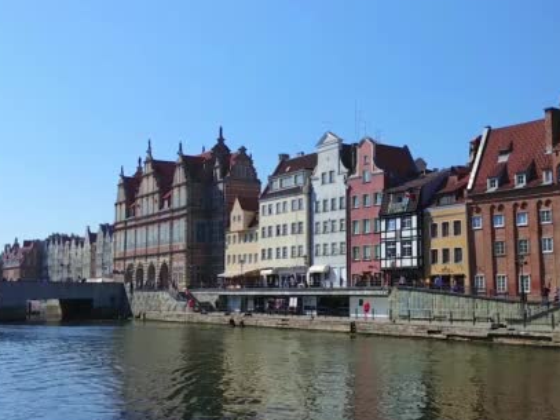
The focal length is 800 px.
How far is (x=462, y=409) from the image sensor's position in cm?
2904

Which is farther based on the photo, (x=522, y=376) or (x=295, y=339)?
(x=295, y=339)

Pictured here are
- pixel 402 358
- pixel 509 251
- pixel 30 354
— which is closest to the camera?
pixel 402 358

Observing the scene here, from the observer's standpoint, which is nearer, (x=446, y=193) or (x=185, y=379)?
(x=185, y=379)

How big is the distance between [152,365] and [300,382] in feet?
39.9

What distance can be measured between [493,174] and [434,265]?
1062 cm

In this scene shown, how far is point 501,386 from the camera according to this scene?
113 ft

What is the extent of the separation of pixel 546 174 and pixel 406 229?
650 inches

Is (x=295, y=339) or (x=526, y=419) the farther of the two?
(x=295, y=339)

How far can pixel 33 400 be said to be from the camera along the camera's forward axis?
3415cm

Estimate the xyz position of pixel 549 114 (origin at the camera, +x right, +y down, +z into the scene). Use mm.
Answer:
(23776, -8373, 69286)

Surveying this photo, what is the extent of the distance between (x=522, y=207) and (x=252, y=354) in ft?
98.4

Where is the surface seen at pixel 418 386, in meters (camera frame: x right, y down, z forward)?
(6.23, 7.89, 35.37)

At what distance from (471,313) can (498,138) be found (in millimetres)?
20714

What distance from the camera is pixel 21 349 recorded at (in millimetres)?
61142

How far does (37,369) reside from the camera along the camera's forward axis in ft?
151

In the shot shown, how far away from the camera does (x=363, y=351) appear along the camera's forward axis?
52594 millimetres

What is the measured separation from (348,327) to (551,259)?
18.2 meters

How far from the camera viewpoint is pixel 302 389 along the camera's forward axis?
35298 mm

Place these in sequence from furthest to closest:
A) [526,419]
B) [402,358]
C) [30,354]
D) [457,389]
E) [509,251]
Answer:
[509,251] > [30,354] > [402,358] > [457,389] > [526,419]

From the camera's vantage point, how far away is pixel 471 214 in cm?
7317

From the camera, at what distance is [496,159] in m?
74.6

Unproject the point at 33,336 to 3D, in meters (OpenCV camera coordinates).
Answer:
(-23.32, 12.00, 76.29)
